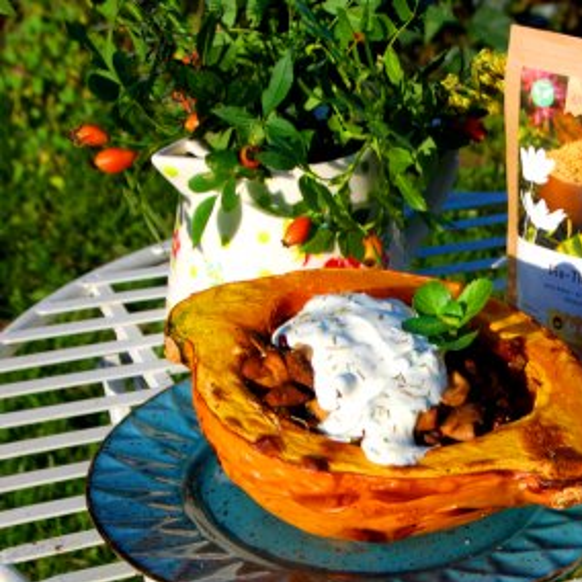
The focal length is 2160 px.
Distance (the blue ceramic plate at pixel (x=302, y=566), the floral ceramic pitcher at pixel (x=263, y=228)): 23.2 cm.
